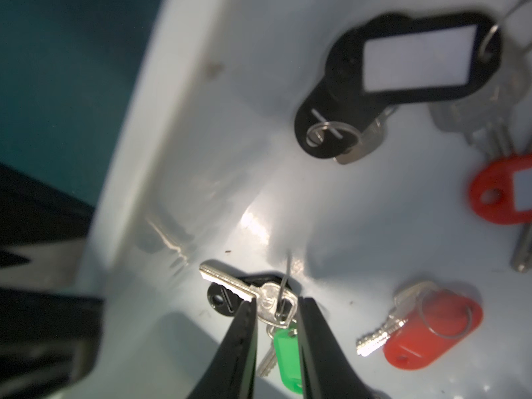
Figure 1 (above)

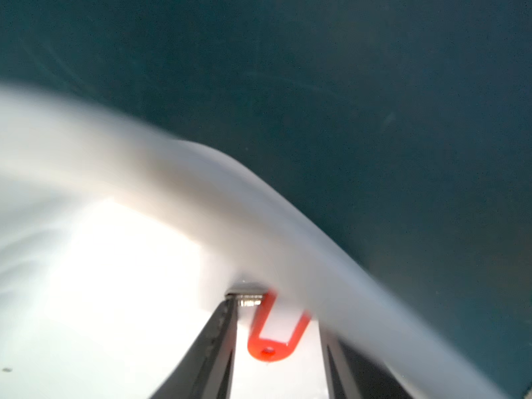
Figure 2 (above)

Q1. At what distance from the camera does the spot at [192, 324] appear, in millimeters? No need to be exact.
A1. 99 mm.

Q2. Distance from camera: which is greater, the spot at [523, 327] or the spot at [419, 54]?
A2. The spot at [523, 327].

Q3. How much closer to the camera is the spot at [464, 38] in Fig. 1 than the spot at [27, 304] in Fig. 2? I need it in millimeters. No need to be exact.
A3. 34 mm.

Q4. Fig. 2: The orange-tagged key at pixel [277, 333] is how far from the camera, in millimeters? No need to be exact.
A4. 95 mm.

